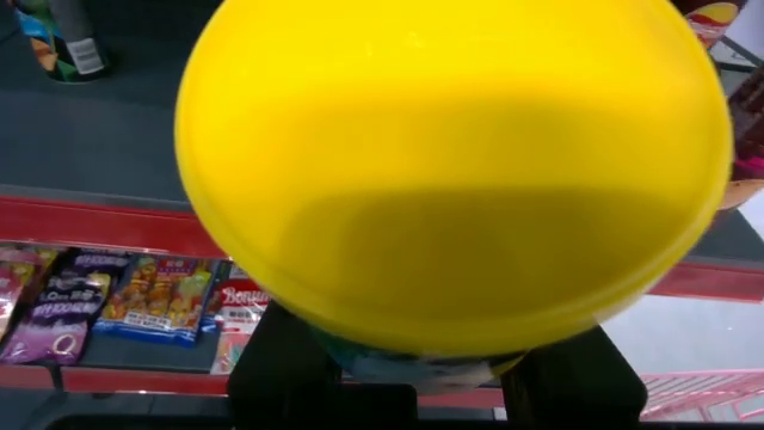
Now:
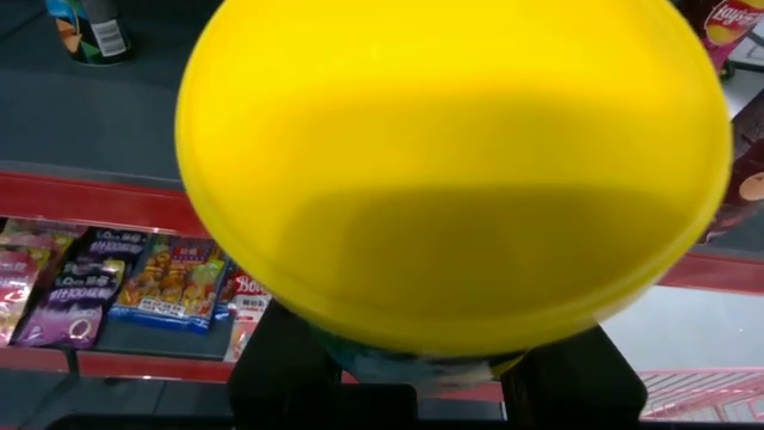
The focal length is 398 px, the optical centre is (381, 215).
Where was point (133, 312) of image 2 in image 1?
[118, 326]
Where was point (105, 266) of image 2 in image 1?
[90, 280]
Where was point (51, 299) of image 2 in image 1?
[35, 314]
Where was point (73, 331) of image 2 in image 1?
[57, 347]
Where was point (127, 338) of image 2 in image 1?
[112, 353]
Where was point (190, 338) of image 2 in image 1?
[176, 351]
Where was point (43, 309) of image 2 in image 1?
[27, 325]
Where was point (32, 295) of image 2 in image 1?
[16, 311]
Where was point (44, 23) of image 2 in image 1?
[19, 42]
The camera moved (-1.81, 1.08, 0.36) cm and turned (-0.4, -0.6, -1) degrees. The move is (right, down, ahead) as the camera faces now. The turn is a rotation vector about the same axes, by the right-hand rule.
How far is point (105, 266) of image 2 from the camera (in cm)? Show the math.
In image 1: (90, 280)
Lens distortion: small
With the camera's turn undone = (90, 280) rotated by (0.4, 0.6, 1) degrees = (96, 272)
Shift in x = 96 - 105 = -9 px, too small to triangulate
Depth by eye ≈ 69.5 cm
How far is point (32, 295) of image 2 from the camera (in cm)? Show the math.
In image 1: (16, 311)
Lens distortion: small
With the camera's turn undone = (16, 311) rotated by (0.4, 0.6, 1) degrees = (23, 301)
Shift in x = 23 - 32 = -9 px, too small to triangulate
Depth by eye ≈ 64.6 cm
